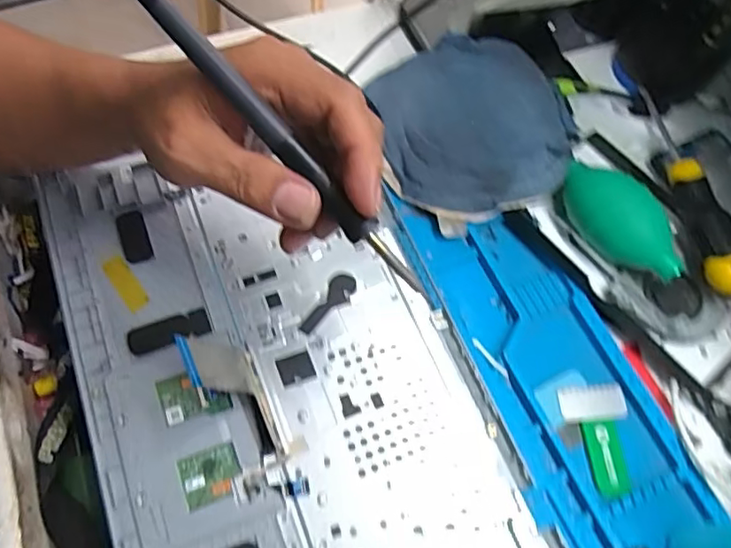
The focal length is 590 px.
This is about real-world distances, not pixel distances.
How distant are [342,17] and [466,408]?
1.194 ft

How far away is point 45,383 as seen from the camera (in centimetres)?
44.3

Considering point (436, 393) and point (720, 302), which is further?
point (720, 302)

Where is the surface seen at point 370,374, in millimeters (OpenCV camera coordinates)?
(2, 63, 384)

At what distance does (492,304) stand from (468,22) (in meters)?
0.228

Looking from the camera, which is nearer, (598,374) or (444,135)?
(598,374)

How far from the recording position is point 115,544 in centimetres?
33.1

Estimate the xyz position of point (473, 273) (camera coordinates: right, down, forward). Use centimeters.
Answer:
(7.6, -0.1, 43.7)

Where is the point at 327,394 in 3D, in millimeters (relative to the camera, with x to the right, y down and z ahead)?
(-25, 75, 375)

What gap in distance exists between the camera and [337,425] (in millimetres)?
369

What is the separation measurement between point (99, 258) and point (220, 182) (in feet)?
0.611

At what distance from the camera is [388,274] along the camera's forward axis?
41.4cm

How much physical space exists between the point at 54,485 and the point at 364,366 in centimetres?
23.2

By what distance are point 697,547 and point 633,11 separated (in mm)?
417

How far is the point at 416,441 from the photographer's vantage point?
371 millimetres

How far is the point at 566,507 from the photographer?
0.380 metres

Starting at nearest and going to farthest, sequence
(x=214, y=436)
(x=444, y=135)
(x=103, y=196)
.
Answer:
(x=214, y=436) < (x=103, y=196) < (x=444, y=135)

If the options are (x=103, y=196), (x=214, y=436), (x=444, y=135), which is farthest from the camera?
(x=444, y=135)

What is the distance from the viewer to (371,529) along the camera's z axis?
0.349 m

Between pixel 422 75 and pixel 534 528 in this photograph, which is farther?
pixel 422 75

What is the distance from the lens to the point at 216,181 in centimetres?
25.8

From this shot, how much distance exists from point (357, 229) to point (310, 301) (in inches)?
5.70

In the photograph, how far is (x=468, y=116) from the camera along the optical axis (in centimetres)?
46.9
